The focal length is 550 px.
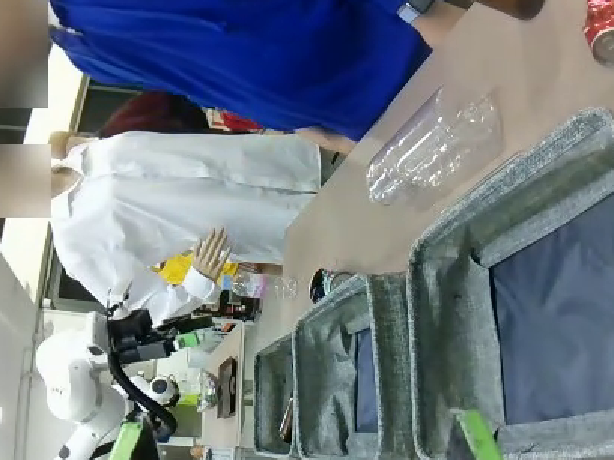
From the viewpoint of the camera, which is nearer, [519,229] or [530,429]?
[530,429]

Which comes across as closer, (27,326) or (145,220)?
(145,220)

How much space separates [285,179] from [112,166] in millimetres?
446

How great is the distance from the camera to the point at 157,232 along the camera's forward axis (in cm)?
132.7

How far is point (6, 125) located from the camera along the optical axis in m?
5.468

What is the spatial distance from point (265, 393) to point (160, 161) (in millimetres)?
646

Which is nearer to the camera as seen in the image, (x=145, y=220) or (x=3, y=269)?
(x=145, y=220)

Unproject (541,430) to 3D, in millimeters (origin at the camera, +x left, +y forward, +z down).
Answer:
(-202, 412, 167)

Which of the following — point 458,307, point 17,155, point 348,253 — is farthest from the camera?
point 17,155

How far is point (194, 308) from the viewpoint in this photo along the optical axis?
1.366 metres

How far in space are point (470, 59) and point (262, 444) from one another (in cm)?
79.8

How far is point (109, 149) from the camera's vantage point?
52.34 inches

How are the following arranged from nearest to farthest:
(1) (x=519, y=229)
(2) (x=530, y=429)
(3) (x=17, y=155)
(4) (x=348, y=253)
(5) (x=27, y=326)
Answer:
(2) (x=530, y=429), (1) (x=519, y=229), (4) (x=348, y=253), (3) (x=17, y=155), (5) (x=27, y=326)

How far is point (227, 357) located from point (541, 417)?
86.65 inches

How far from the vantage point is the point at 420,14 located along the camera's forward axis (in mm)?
710

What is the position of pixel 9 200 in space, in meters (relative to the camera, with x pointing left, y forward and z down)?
(0.702, 1.160, -0.084)

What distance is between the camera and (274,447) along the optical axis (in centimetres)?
98.6

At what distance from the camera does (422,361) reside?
0.509 metres

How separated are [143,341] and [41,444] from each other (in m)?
4.928

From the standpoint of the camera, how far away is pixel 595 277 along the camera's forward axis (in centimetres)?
38.9

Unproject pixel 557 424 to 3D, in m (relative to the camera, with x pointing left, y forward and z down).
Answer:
(-0.210, 0.398, 0.157)

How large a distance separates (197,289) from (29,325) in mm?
4564

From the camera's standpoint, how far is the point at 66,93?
5.483m
